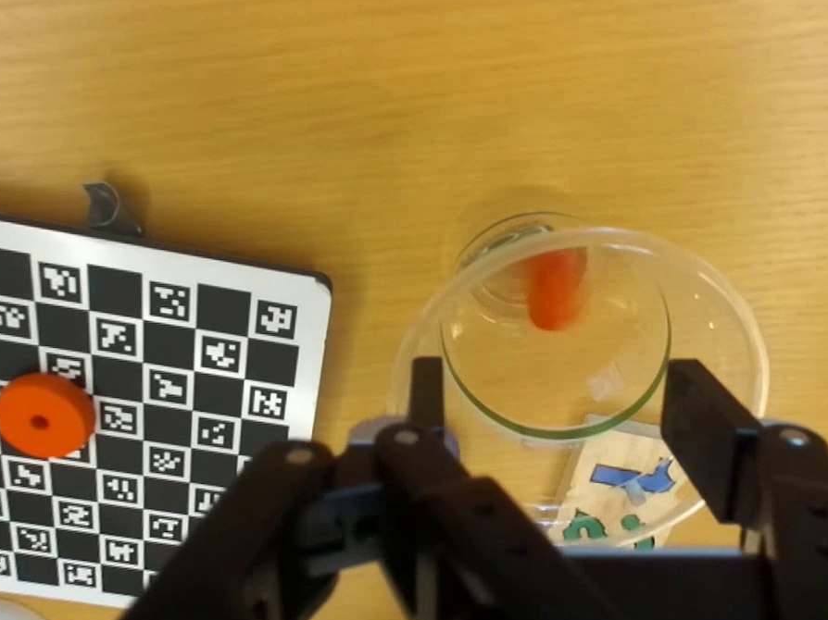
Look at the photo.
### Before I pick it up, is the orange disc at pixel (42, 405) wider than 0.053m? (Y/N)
N

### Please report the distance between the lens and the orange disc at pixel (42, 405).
0.268m

